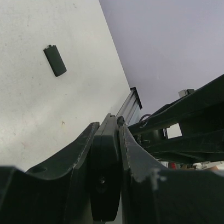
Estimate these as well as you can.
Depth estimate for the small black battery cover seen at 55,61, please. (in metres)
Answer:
Approximately 0.414 m
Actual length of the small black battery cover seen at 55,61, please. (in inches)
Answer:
Approximately 2.3 in
